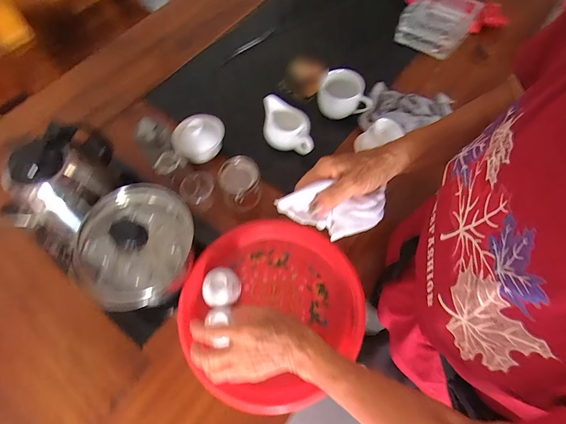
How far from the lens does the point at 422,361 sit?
0.41m

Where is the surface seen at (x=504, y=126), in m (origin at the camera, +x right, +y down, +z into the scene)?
(0.178, -0.069, 0.271)

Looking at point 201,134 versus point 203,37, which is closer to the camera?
point 201,134

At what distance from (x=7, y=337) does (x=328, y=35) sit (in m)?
0.91

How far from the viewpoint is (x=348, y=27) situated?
2.937 feet

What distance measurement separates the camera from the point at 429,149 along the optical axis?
1.287 feet

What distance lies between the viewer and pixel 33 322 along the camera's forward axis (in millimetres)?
508

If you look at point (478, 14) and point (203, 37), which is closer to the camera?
point (478, 14)

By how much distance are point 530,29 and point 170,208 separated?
2.796ft

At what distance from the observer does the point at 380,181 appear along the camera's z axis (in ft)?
1.27

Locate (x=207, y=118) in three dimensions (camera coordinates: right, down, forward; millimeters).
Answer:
(-130, -161, 583)

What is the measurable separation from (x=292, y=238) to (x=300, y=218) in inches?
6.39

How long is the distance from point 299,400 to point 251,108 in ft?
2.11

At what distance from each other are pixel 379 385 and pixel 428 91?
639 millimetres

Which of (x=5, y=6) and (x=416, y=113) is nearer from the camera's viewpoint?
(x=416, y=113)

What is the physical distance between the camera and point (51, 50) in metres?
1.22

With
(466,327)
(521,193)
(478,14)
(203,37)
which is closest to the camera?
(521,193)

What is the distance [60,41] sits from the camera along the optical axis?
119.5cm

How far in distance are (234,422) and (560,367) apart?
36.7 centimetres

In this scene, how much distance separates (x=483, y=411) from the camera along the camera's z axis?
37.3 centimetres

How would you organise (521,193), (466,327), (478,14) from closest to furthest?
(521,193) → (466,327) → (478,14)

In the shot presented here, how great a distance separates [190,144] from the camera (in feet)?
1.86

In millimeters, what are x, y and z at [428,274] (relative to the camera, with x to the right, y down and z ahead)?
(152, 65, 353)
